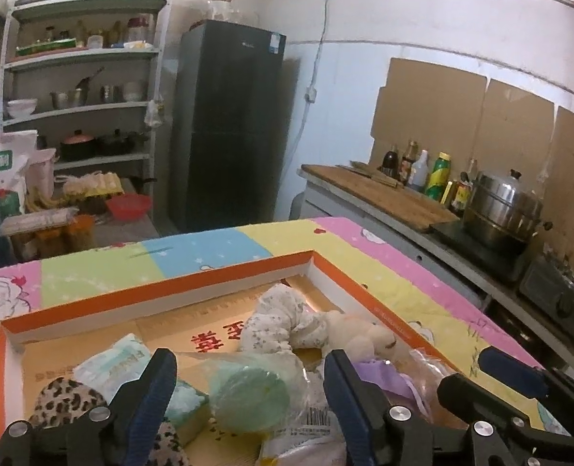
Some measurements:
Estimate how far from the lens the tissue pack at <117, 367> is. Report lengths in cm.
~13.9 cm
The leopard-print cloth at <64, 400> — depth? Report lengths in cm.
~9.4 cm
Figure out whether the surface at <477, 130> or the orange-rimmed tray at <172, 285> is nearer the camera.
The orange-rimmed tray at <172, 285>
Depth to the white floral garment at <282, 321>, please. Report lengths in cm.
~20.8 cm
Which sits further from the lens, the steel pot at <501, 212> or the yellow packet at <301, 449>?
The steel pot
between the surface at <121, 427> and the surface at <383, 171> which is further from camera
The surface at <383, 171>
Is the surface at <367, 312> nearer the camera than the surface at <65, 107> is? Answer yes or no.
Yes
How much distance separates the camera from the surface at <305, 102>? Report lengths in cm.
~192.0 cm
